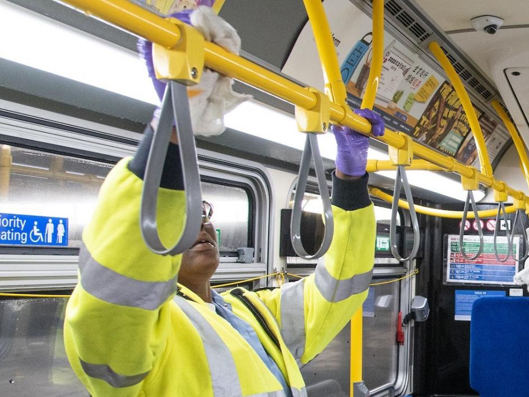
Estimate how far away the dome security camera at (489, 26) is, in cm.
247.5
